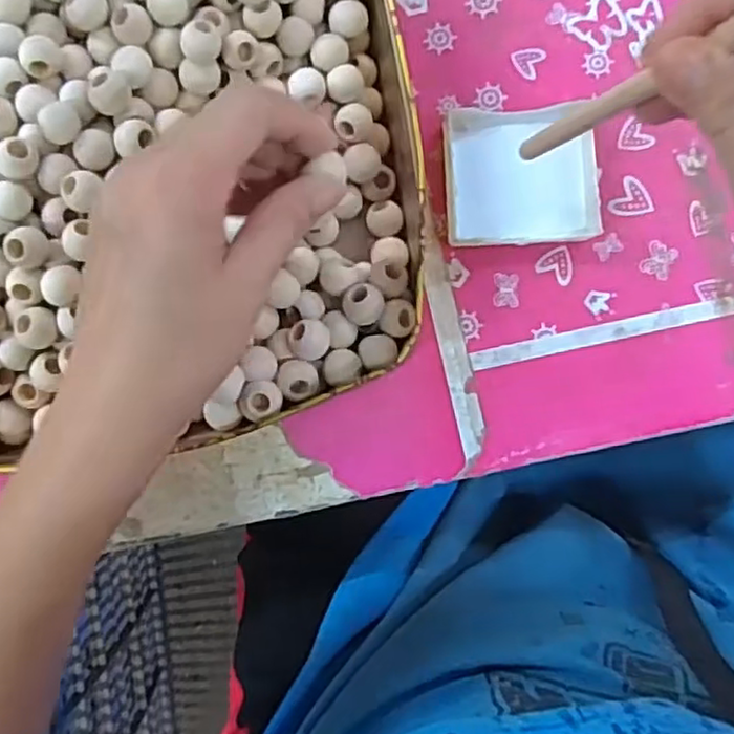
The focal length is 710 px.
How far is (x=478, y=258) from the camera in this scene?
1.259 ft

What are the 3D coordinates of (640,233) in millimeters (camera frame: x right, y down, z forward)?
(143, -73, 386)

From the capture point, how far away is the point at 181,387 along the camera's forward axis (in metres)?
0.244

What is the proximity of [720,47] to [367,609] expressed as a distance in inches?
12.80

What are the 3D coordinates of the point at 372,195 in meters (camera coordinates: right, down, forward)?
(0.002, -0.090, 0.362)

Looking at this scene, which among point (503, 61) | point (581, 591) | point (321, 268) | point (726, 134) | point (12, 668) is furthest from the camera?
point (581, 591)

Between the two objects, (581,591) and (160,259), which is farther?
(581,591)

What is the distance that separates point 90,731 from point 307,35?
28.81 inches

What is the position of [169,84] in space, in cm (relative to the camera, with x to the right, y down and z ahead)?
(-9.7, -13.8, 32.7)

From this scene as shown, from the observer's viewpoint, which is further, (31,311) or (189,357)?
(31,311)

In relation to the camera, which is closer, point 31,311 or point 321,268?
point 31,311

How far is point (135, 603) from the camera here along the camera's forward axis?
3.051 ft

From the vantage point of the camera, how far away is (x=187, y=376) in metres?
0.244

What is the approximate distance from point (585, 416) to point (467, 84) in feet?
0.625

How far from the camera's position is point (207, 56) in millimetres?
319

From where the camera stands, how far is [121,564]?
89.3 cm

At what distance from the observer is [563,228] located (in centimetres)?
37.9

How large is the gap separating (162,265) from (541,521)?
326 millimetres

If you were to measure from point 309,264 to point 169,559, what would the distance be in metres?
0.817

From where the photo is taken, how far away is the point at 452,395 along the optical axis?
0.385 metres

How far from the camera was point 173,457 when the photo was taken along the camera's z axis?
378mm

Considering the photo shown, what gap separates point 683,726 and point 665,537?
0.220 meters

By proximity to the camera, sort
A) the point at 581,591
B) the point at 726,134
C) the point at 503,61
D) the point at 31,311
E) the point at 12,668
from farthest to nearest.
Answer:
the point at 581,591 → the point at 503,61 → the point at 31,311 → the point at 12,668 → the point at 726,134
